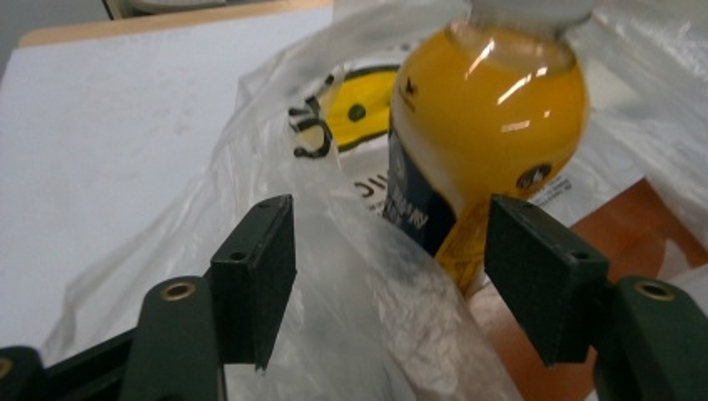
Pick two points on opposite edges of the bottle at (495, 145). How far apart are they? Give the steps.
Real size ≈ 5.5 cm
Endpoints: (390, 139), (574, 150)
Apparent size = √((574 − 390)² + (150 − 139)²) = 184 px
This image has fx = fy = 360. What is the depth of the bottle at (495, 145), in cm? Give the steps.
Depth = focal length × real size ÷ apparent size = 360 × 5.5 ÷ 184 = 10.8 cm
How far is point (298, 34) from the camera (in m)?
0.401
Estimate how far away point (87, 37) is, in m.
0.376
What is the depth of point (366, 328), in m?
0.171
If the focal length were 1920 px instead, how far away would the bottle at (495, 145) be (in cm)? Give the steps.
Depth = focal length × real size ÷ apparent size = 1920 × 5.5 ÷ 184 = 57.4 cm
